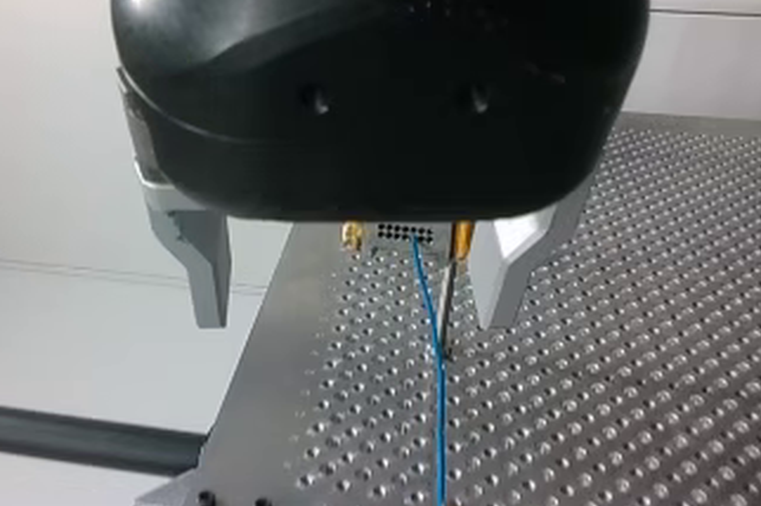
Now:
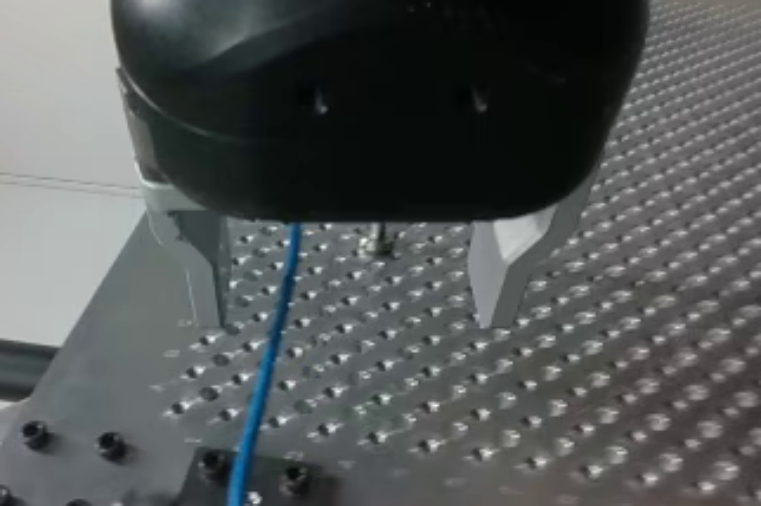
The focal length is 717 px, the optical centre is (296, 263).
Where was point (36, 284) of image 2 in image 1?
[86, 369]
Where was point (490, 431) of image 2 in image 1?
[538, 498]
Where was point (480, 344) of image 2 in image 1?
[526, 430]
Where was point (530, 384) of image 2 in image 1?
[565, 462]
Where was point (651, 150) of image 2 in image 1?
[648, 269]
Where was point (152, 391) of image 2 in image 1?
[283, 467]
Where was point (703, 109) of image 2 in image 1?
[690, 233]
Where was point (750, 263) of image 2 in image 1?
[729, 365]
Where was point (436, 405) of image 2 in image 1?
[496, 478]
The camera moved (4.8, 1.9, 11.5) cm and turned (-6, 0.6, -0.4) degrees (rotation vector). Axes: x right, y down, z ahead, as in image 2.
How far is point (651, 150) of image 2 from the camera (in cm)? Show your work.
Match in image 1: (648, 269)
Lens distortion: small
Without the rotation = (648, 269) rotated by (6, -0.6, 0.4) degrees = (640, 196)
Disparity in y = 196 - 150 = 46 px
Pixels from centre = 196 - 263 = -67 px
Depth = (focal length × move down - pixels from centre × move ahead) / disparity = (717 × 1.9 - (-67) × 11.5) / 46 = (1362.3 - (-770.5)) / 46 = 2132.8 / 46 = 46.4 cm
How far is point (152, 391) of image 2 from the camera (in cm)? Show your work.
Match in image 1: (283, 467)
Lens distortion: small
Without the rotation = (283, 467) rotated by (6, -0.6, 0.4) degrees = (275, 388)
Disparity in x = 275 - 152 = 123 px
Pixels from centre = 275 - 296 = -21 px
Depth = (focal length × move right - pixels from centre × move ahead) / disparity = (717 × 4.8 - (-21) × 11.5) / 123 = (3441.6 - (-241.5)) / 123 = 3683.1 / 123 = 29.9 cm
